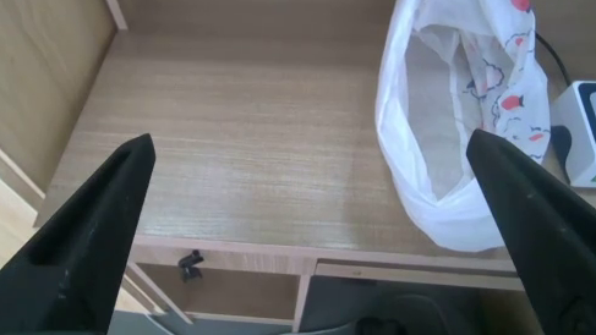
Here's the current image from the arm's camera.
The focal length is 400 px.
Looking through the camera, point (360,285) is about 114.4 centimetres away.
The real-world distance between point (507,28) and point (277,179) is approximately 34.1 centimetres.
Of point (392,0) and point (592,190), the lower depth value goes to point (592,190).
Point (392,0) lies at a distance from point (592,190) of about 39.4 centimetres.
The image puts point (277,179) at a depth of 47.8 centimetres.
The vector from point (354,243) to point (38,131) has a length of 39.4 centimetres.
